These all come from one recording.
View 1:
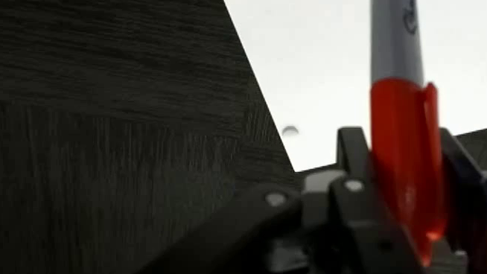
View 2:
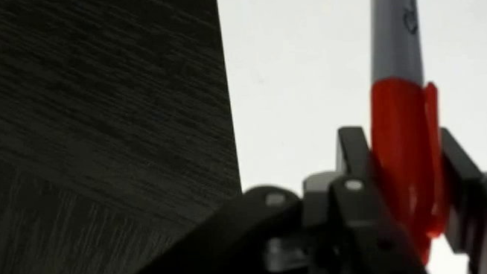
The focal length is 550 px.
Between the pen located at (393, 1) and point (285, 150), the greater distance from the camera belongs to point (285, 150).
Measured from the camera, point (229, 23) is twenty-six centimetres away.
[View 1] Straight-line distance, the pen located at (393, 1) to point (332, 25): eighteen centimetres.
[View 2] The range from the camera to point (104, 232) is one hundred eleven centimetres.
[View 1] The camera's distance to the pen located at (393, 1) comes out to seventeen centimetres.
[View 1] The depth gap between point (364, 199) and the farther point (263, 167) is one hundred nine centimetres.
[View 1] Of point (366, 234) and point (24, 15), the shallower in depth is point (366, 234).
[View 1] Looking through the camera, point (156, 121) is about one hundred sixteen centimetres away.
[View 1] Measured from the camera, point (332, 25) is thirty-four centimetres away.
